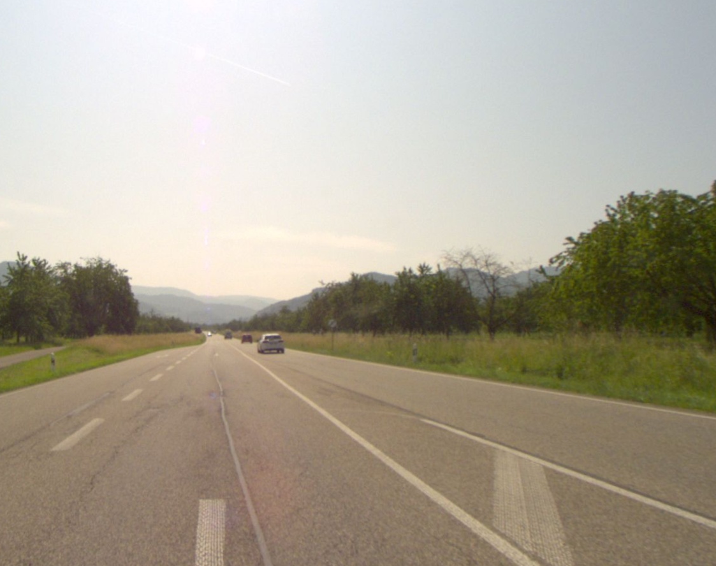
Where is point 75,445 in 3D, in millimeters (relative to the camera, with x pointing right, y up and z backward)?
(-4299, -2459, -7924)

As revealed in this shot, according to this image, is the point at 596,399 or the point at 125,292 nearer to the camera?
the point at 596,399

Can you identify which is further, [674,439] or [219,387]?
[219,387]

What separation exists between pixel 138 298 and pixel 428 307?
36.4 meters

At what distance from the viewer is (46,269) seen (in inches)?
2163

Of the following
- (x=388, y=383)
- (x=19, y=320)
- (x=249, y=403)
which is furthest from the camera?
(x=19, y=320)

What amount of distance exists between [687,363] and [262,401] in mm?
9946

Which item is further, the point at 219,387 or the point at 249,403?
the point at 219,387

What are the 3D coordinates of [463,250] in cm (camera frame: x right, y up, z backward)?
(1016, 321, -6794)

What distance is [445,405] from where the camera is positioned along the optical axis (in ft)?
42.7

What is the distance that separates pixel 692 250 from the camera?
2762 cm

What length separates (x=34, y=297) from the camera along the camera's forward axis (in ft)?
156

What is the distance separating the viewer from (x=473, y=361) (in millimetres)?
24572

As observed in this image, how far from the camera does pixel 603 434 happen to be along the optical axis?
9.74 meters

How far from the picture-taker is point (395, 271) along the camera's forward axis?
6687 centimetres

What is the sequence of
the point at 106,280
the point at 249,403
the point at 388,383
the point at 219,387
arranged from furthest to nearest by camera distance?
the point at 106,280 > the point at 388,383 > the point at 219,387 > the point at 249,403

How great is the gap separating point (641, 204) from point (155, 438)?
25113 mm

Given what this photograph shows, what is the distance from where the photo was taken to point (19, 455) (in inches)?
281

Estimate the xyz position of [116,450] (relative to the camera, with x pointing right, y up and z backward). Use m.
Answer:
(-3.54, -2.44, -7.80)

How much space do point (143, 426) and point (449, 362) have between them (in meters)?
18.0

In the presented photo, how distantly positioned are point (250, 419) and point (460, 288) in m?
54.5

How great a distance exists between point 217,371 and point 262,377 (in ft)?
13.0

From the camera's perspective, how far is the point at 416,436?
9.25 m
